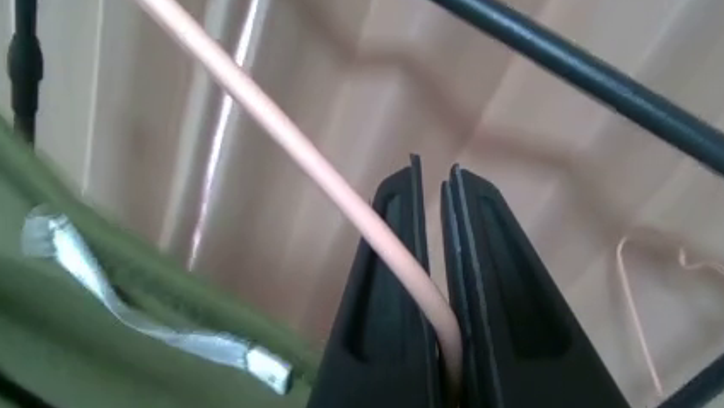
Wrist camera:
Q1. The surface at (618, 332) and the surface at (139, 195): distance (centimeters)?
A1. 70.6 centimeters

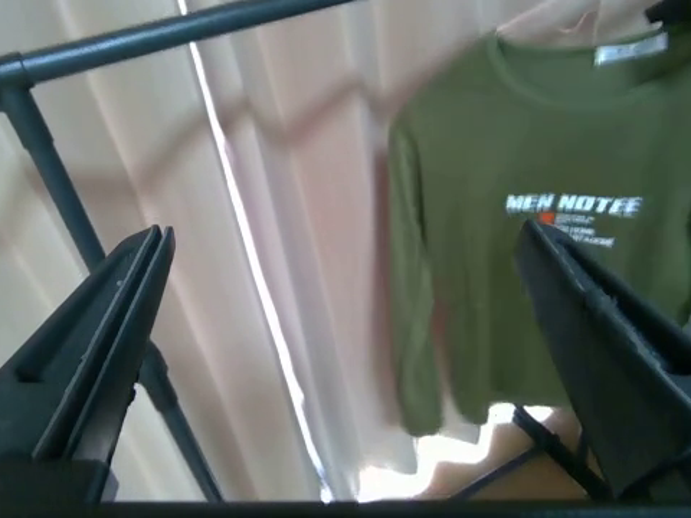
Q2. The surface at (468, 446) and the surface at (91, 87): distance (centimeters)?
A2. 111.6 centimeters

